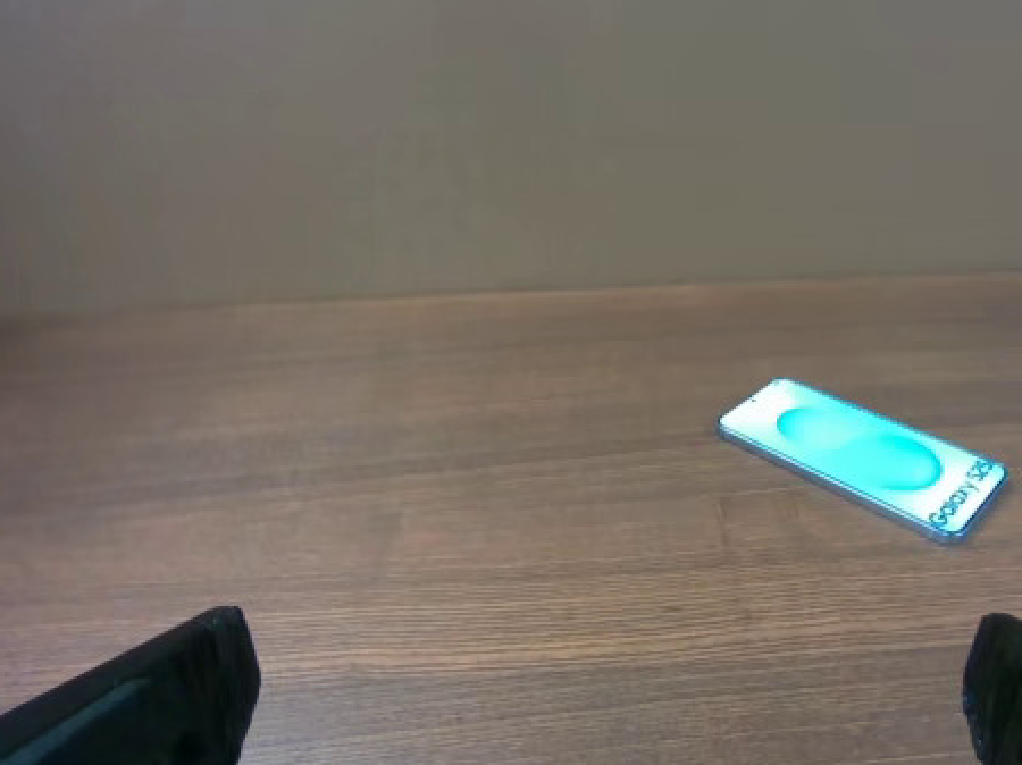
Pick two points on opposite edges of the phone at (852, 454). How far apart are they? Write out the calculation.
True size ≈ 14.4 cm
Opposite edges: (736, 408), (984, 508)
Size in pixels = √((984 − 736)² + (508 − 408)²) = 267 px
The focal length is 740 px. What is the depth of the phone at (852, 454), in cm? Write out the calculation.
Depth = focal length × true size / size in pixels = 740 × 14.4 / 267 = 39.9 cm
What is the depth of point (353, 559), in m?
0.349
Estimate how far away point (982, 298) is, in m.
0.588
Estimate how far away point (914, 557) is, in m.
0.342
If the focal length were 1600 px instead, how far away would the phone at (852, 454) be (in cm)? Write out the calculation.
Depth = focal length × true size / size in pixels = 1600 × 14.4 / 267 = 86.3 cm
